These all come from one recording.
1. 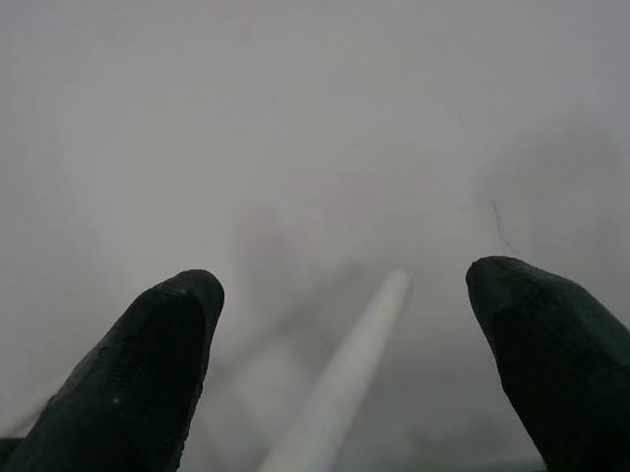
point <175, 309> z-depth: 0.074 m
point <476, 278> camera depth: 0.096 m
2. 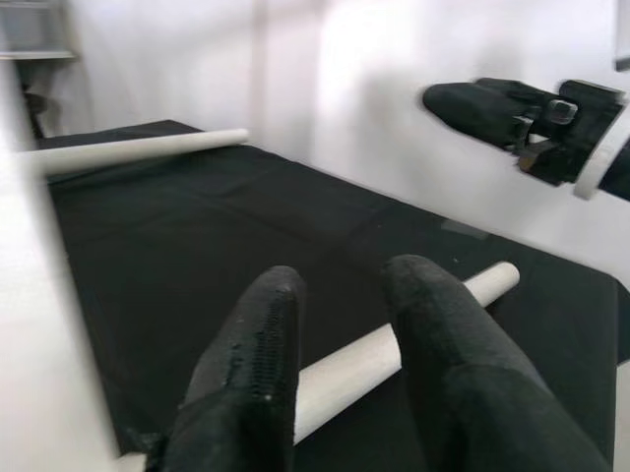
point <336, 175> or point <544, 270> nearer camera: point <544, 270>
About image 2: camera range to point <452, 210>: 0.552 m
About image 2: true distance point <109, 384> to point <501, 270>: 0.347 m
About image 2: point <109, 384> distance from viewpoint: 0.266 m
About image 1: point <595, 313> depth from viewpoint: 0.066 m
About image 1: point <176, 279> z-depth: 0.087 m
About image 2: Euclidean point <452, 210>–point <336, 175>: 0.195 m
